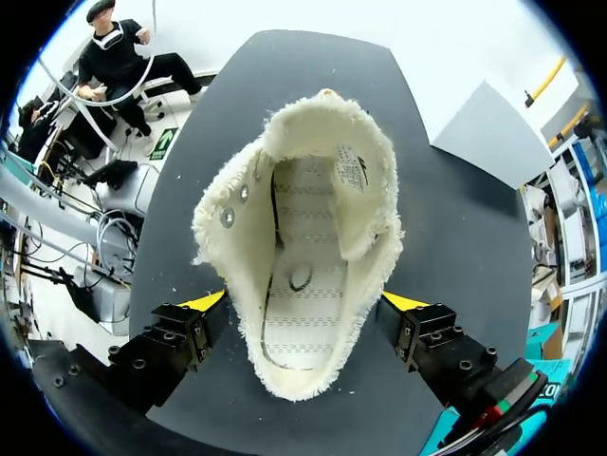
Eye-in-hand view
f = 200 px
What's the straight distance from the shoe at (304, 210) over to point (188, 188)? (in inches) ~5.1 inches
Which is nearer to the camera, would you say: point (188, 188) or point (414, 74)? That would be point (188, 188).
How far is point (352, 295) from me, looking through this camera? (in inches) 4.3 inches, roughly.
